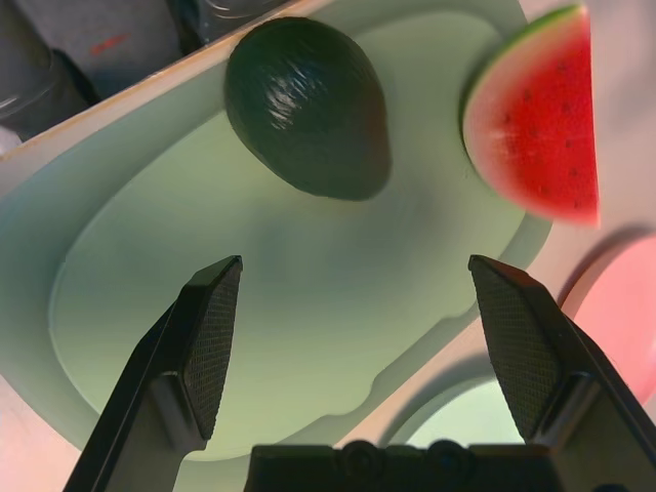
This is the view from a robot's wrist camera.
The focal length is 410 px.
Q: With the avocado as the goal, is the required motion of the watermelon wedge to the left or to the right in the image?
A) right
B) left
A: B) left
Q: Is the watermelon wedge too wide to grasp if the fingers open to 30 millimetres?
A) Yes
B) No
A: A) Yes
